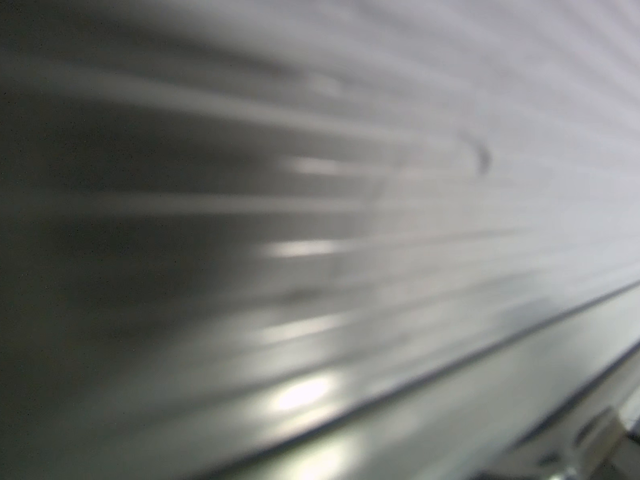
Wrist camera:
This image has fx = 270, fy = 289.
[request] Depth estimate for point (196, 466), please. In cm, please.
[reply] 6.0 centimetres
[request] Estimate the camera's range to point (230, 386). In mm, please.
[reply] 109 millimetres
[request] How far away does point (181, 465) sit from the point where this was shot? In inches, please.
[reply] 4.2 inches
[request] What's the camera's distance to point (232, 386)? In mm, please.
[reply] 110 millimetres
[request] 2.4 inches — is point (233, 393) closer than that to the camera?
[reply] No
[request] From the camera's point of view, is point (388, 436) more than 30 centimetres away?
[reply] No
